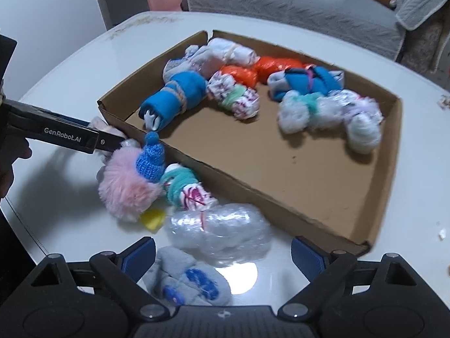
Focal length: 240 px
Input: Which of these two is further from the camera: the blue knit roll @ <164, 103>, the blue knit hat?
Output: The blue knit roll.
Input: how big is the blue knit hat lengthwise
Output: About 3.5 cm.
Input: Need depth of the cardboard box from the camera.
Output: About 23.0 cm.
